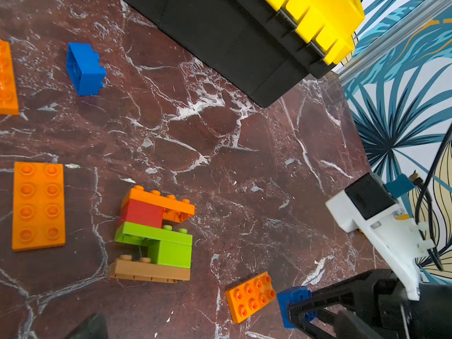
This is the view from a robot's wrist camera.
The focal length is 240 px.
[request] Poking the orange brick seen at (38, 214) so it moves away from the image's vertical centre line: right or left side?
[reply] right
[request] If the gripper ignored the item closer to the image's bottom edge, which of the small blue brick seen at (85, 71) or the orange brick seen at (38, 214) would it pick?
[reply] the small blue brick
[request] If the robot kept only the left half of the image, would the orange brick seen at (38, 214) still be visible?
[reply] yes
